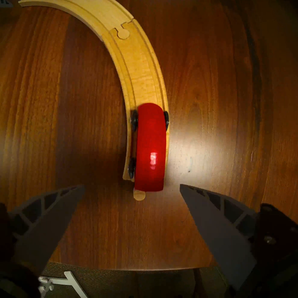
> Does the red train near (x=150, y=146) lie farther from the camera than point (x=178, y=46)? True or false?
false
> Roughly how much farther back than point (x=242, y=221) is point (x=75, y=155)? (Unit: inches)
approx. 2.9 inches
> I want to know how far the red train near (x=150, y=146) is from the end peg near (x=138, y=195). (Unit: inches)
approx. 2.3 inches
